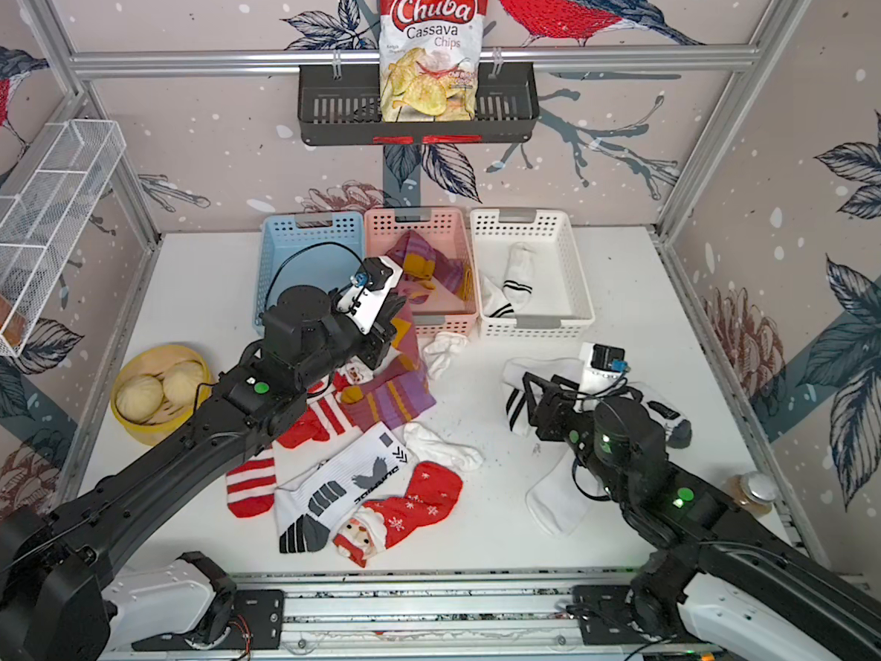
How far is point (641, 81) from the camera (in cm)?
102.3
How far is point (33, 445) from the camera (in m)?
0.87
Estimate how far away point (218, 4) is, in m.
0.91
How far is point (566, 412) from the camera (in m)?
0.69
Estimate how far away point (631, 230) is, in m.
1.23
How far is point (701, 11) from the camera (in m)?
0.91
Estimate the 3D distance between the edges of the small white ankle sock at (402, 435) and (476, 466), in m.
0.13
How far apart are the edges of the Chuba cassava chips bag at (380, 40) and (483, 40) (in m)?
0.17
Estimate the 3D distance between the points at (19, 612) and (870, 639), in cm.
68.9
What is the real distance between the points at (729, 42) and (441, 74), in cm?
52.9
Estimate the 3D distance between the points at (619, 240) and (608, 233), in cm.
3.0
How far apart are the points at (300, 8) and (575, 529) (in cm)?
94.7
